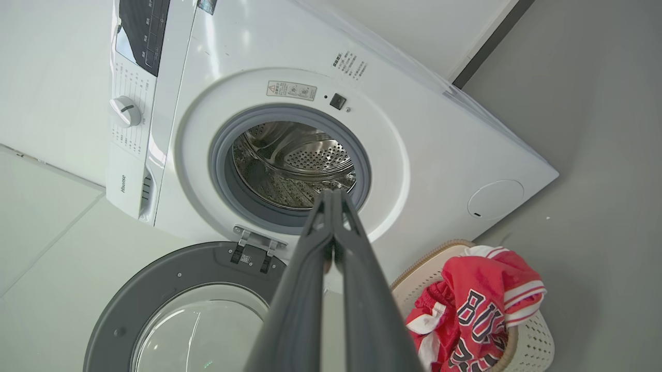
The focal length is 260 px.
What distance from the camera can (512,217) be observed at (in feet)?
1.907

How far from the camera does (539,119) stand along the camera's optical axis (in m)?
0.621

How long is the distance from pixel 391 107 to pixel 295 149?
55.7 cm

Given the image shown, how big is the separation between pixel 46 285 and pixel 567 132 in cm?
163.1

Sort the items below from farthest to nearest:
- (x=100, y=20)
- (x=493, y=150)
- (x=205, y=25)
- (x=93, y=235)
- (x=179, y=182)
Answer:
(x=93, y=235) → (x=100, y=20) → (x=179, y=182) → (x=493, y=150) → (x=205, y=25)

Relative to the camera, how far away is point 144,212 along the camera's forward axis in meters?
0.600

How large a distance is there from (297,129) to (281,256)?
16.53 inches

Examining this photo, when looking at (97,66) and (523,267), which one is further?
(97,66)

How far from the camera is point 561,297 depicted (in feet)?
1.427

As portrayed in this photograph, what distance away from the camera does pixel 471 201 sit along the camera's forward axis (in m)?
0.536

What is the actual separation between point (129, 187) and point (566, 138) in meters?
0.969

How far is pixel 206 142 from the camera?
499mm

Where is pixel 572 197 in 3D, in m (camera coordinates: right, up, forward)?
(0.478, -0.028, 0.484)

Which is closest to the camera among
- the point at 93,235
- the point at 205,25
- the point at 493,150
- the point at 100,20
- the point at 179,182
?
the point at 205,25

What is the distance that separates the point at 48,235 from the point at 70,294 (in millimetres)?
288

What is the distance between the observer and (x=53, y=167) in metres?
1.190

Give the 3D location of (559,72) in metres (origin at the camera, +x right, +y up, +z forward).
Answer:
(0.579, 0.277, 0.618)

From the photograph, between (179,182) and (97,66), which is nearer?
(179,182)

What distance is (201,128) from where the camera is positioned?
0.477m

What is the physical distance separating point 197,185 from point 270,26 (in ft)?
1.224

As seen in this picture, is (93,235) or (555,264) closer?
(555,264)

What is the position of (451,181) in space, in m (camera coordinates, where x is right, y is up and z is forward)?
(0.244, 0.004, 0.506)

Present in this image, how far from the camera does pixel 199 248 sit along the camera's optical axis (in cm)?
58.6
